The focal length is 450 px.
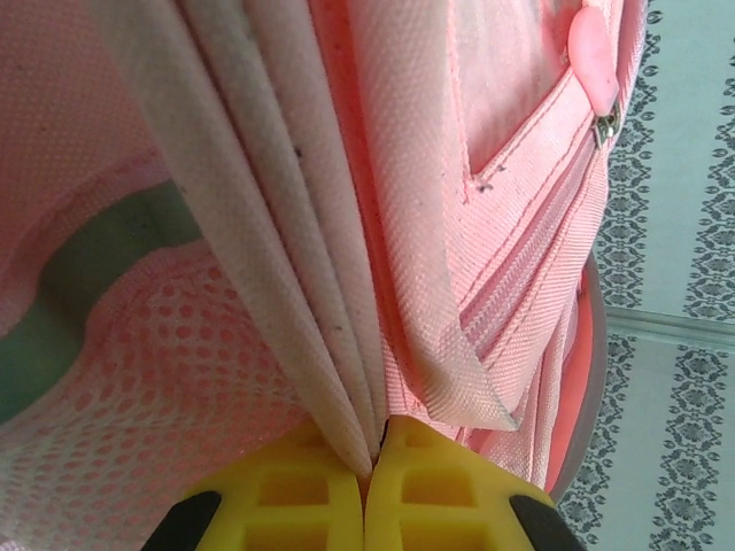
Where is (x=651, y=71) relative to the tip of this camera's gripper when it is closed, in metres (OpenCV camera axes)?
(0.328, -0.268, 0.409)

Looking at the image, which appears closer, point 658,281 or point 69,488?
point 69,488

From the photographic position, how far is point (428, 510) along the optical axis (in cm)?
6.0

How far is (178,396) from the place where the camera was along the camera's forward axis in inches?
3.57

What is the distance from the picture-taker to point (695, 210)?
0.616 meters

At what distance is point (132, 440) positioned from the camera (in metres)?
0.089

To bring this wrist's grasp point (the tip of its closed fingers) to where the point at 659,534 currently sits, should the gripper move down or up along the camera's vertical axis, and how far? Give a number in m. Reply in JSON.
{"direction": "down", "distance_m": 0.334}

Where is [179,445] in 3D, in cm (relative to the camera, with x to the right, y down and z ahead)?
(-3.6, 3.4, 9.0)

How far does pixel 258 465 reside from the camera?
0.234 feet

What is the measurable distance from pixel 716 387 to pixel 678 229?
0.289 metres

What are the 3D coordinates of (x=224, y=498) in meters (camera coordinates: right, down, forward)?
(-0.019, 0.030, 0.062)

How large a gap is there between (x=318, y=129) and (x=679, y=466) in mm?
852

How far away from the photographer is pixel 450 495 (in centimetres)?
7.1

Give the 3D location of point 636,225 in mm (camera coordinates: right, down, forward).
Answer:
(419, -81, 678)

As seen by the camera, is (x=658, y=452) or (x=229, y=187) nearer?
(x=229, y=187)

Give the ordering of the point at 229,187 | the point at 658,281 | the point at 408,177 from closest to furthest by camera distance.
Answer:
the point at 229,187, the point at 408,177, the point at 658,281

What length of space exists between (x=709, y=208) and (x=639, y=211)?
82 millimetres

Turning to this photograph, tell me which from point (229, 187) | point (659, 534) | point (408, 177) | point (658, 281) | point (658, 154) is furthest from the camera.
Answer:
point (658, 281)

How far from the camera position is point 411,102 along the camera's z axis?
7.6 cm

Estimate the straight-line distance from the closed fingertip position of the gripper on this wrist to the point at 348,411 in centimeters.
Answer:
2.5

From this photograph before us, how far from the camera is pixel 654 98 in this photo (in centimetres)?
52.4

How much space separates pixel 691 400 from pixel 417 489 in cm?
86.8

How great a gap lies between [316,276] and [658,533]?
0.813m

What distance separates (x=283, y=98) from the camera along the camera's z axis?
0.203ft

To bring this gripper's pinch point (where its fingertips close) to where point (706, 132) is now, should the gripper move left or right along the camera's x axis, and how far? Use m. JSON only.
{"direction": "right", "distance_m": 0.410}

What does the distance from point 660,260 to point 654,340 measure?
7.32 inches

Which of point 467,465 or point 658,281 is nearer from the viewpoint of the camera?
point 467,465
